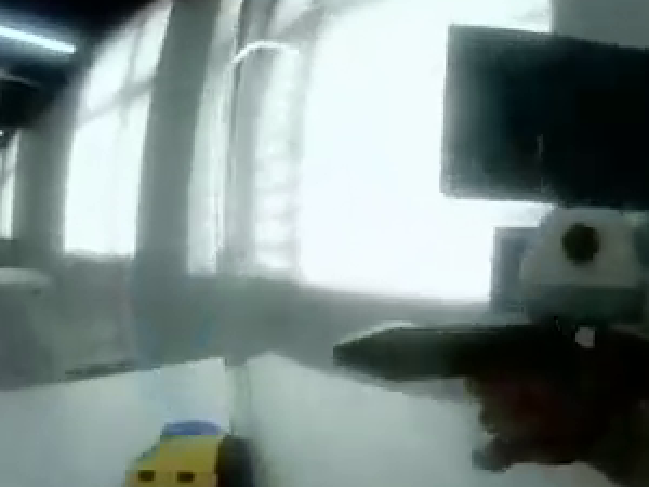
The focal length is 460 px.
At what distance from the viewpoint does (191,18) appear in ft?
8.42

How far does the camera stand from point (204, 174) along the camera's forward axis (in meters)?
2.25

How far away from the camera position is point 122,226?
2.81 meters

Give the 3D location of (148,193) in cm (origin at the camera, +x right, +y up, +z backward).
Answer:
(-109.0, 28.6, -261.8)

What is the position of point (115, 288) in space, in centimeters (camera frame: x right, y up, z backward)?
(-112.8, -22.4, -223.2)

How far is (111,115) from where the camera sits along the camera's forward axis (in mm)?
3159

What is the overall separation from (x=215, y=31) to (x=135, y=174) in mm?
1002

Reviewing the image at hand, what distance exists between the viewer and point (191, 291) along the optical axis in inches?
89.00

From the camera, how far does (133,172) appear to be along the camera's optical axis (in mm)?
2785

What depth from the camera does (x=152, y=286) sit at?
2457mm

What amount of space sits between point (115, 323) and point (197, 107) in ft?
3.83

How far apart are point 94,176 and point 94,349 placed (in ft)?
5.67

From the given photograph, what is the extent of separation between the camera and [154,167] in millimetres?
2593

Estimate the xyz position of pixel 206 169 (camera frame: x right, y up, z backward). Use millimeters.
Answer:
(-610, 356, -2239)

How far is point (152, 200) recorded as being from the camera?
101.29 inches
